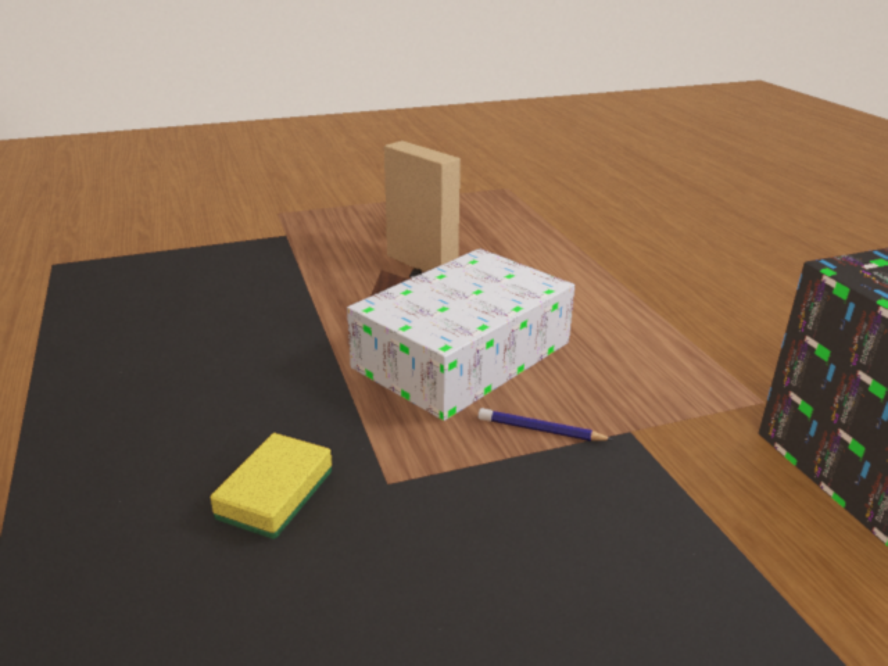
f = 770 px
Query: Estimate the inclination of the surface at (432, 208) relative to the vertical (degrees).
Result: 0
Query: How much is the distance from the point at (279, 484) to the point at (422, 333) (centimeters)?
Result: 20.6
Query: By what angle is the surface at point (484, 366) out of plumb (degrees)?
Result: 0
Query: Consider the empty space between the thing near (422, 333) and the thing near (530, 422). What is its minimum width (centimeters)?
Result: 1.9
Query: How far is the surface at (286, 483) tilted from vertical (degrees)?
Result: 89
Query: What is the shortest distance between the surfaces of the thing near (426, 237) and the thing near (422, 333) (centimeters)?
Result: 8.0
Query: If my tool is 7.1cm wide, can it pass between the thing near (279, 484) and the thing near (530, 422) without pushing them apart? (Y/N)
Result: Y
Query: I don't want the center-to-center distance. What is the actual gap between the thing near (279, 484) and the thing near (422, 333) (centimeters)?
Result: 12.3
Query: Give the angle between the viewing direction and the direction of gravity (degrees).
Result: 60
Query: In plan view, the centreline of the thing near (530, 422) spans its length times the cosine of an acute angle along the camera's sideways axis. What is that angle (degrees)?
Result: 18
